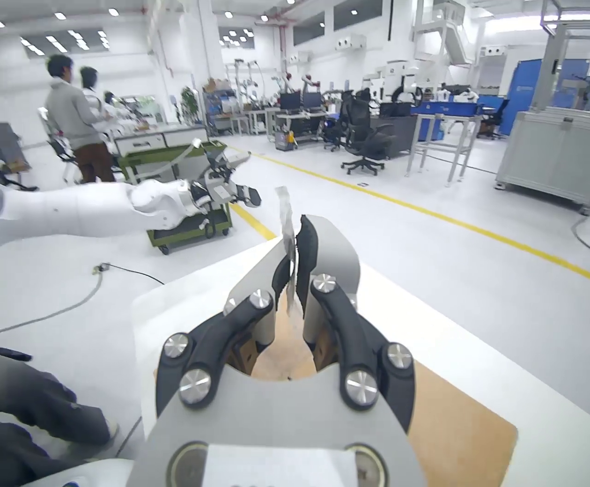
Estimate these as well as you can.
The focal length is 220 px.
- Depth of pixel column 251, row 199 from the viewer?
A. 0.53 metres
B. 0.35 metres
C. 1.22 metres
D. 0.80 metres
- A
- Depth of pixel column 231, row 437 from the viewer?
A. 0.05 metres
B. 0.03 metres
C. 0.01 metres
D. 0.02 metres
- A
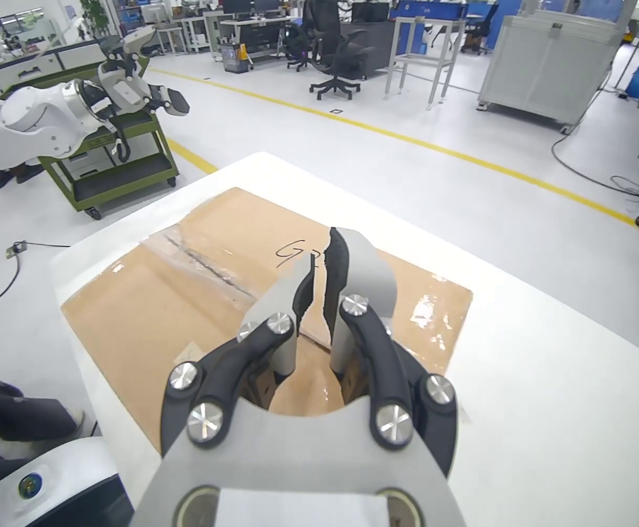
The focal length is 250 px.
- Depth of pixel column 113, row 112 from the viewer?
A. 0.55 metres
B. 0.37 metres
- B
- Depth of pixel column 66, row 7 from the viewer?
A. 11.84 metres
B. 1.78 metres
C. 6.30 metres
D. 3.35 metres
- D
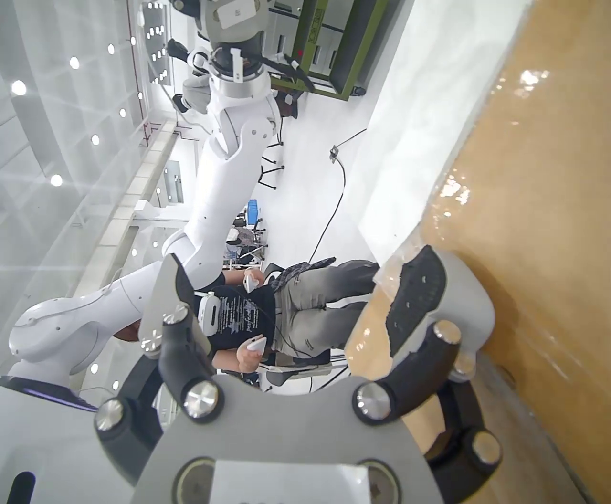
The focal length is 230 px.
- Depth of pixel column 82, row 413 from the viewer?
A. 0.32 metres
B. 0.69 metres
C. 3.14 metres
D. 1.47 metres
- A
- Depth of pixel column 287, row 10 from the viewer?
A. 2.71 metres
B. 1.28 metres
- B
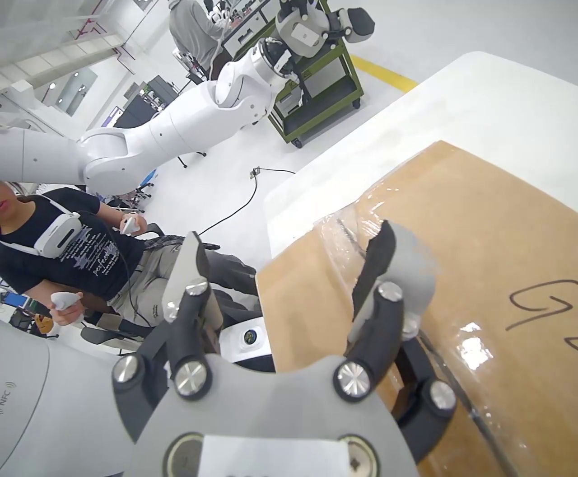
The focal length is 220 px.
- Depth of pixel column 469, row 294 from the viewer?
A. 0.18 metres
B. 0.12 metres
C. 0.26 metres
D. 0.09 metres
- B
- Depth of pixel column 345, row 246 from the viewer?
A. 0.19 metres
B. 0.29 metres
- A
